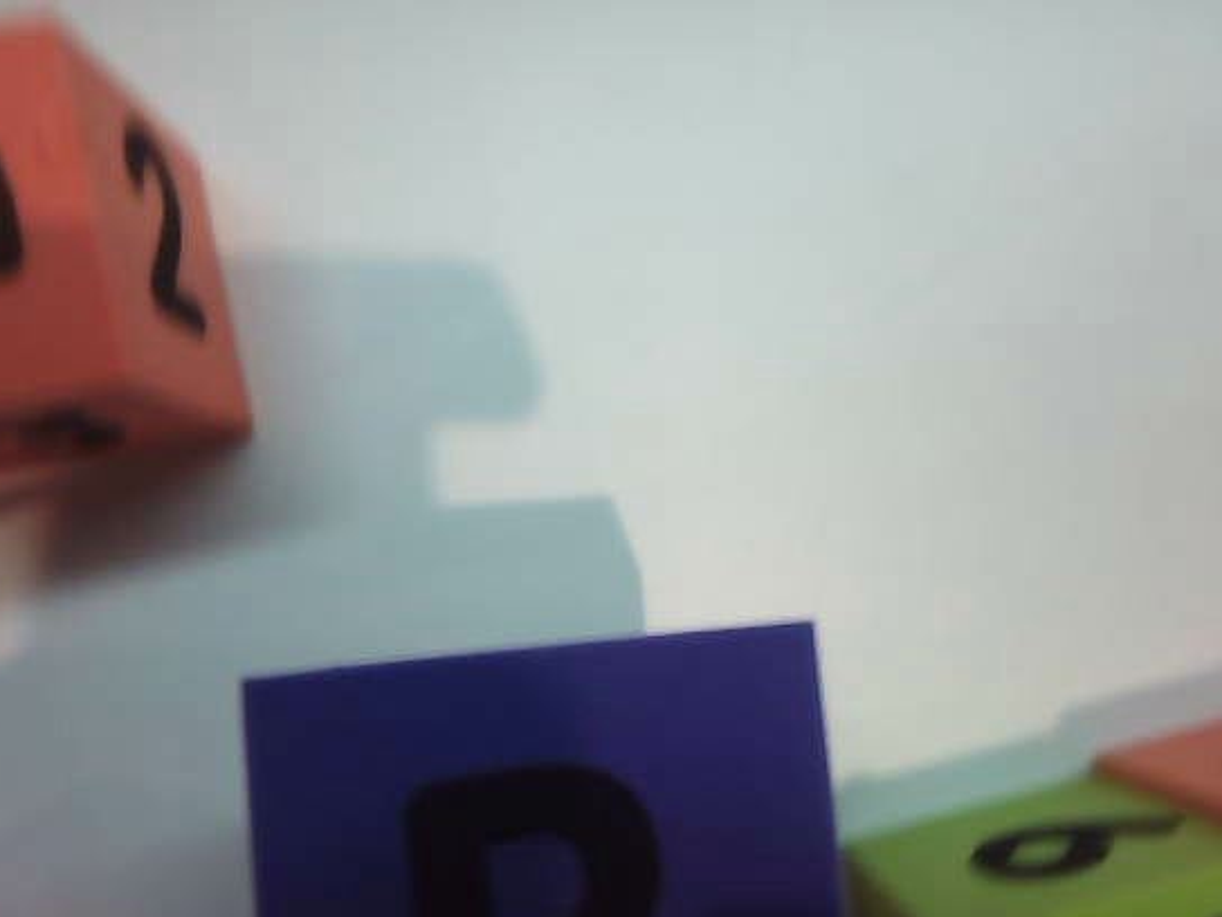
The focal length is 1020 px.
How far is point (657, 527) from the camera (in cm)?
18.3
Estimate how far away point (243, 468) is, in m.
0.177
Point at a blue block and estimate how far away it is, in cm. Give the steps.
Location: (544, 859)
Opposite edges: (257, 883), (834, 848)
Size in pixels = sqrt((834 - 257)^2 + (883 - 848)^2) = 578 px
Physical size ≈ 4.8 cm
Distance from the camera = focal length * physical size / size in pixels = 1020 * 4.8 / 578 = 8.5 cm
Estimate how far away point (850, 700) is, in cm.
18.4
